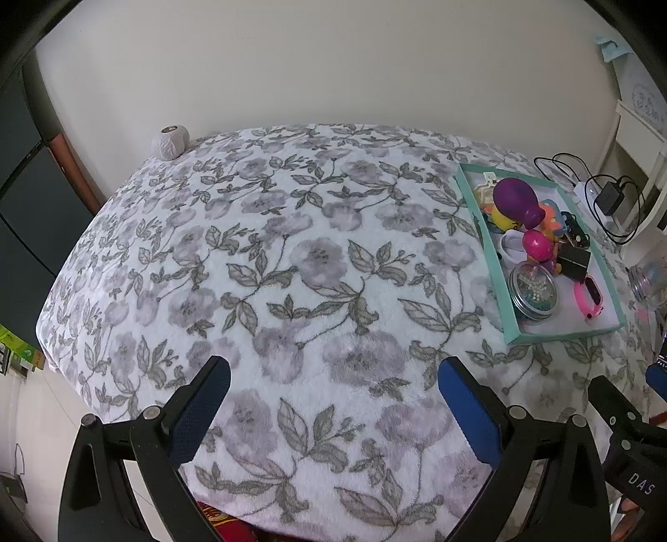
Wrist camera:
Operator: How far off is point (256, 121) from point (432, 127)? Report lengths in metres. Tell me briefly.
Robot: The estimated distance from point (256, 121) to point (432, 127) is 0.459 meters.
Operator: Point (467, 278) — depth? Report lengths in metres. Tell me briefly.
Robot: Seen from the camera, point (467, 278) lies at a depth of 0.269 meters.
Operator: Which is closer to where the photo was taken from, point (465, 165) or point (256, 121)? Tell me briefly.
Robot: Of the two, point (465, 165) and point (256, 121), the one nearest the camera is point (465, 165).
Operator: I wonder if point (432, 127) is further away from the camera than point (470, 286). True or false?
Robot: true
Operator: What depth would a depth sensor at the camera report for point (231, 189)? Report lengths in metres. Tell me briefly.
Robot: Point (231, 189) is at a depth of 0.409 meters.
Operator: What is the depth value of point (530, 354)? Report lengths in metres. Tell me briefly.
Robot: Measured from the camera, point (530, 354) is 0.211 meters away.
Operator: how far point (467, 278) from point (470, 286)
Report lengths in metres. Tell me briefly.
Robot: Point (467, 278) and point (470, 286) sit about 0.011 meters from each other.
